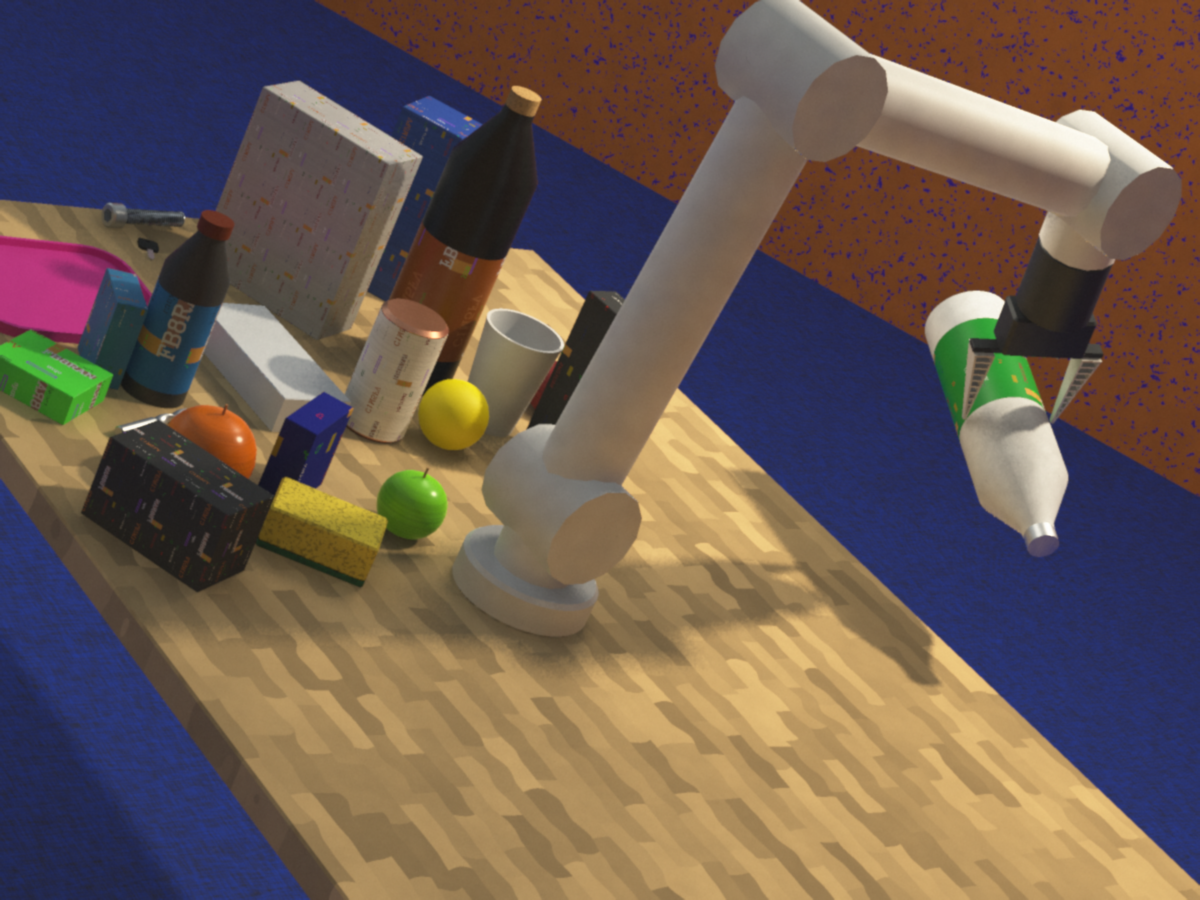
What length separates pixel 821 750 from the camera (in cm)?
233.9

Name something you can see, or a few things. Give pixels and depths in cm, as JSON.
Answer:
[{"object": "can", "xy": [394, 369], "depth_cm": 246.8}]

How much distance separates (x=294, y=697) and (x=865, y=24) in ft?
12.192

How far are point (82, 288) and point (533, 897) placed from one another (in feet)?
2.803

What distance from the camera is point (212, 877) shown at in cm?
309.0

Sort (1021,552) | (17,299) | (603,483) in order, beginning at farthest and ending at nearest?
(1021,552) → (17,299) → (603,483)

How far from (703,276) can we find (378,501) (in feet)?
1.192

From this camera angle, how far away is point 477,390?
2.535 m

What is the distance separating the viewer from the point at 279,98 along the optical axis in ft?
8.547

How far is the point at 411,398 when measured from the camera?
2491mm

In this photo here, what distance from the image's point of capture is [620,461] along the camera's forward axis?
2.272m

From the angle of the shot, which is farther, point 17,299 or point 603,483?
point 17,299

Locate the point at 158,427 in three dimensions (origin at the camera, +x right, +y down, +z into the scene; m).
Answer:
(-0.358, -0.018, 2.194)

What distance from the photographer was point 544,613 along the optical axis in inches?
90.35

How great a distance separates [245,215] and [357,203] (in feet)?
0.426

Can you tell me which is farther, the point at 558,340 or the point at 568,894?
the point at 558,340

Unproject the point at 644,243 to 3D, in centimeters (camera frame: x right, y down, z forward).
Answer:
(9.0, -42.0, 550.4)

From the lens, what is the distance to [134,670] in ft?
11.132
